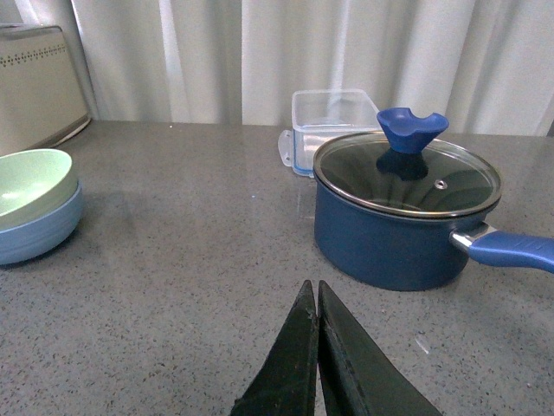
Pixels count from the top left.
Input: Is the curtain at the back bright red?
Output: No, the curtain at the back is white.
Input: How long would a straight line from the dark blue pot near 400,221 to point 252,43 be?
Output: Around 19.1 inches.
Input: Out of point 3,112 and point 56,393, which one is the farther away?
Output: Point 3,112, it's more distant.
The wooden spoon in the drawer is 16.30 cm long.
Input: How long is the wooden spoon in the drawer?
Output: The wooden spoon in the drawer is 16.30 cm long.
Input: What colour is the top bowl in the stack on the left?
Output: The top bowl is pale green.
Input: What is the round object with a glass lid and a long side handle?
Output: It is a cooking pot.
